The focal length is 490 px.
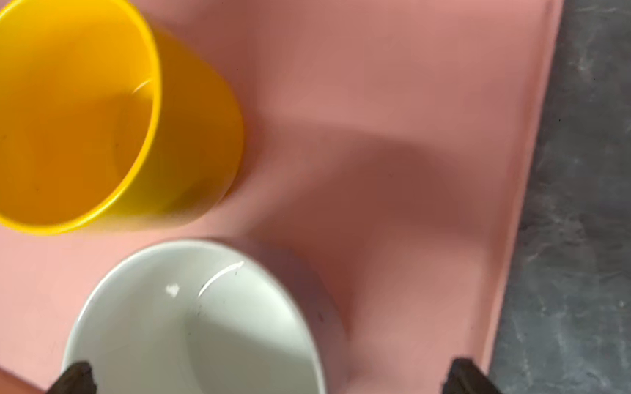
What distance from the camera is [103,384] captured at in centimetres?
17.3

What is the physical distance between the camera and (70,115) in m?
0.207

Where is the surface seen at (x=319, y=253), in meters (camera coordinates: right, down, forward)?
(0.000, 0.022, 0.235)

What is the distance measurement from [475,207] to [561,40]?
0.080 m

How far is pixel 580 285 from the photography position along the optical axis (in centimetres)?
22.2

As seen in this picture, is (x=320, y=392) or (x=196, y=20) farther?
(x=196, y=20)

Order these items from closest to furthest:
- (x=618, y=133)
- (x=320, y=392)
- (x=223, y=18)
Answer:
1. (x=320, y=392)
2. (x=618, y=133)
3. (x=223, y=18)

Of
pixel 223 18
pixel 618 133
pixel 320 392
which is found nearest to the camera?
pixel 320 392

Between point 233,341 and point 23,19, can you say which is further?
point 233,341

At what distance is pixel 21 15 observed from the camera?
15.8cm

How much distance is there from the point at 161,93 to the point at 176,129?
0.053ft

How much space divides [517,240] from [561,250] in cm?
1.6

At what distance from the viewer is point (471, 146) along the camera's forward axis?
0.226m

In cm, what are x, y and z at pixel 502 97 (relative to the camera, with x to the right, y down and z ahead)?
(8.1, -4.2, 22.5)

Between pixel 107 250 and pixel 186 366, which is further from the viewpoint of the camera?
pixel 107 250

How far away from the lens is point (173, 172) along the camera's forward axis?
0.165 meters

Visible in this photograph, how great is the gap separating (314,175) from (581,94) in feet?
0.394

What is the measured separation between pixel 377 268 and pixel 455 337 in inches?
1.56

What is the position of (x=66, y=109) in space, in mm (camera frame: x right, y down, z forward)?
(-110, -36, 203)

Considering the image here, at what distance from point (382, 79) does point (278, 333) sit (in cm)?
11.9

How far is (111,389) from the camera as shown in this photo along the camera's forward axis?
177 millimetres

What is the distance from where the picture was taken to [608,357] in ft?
0.720

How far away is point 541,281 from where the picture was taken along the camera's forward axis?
224 millimetres
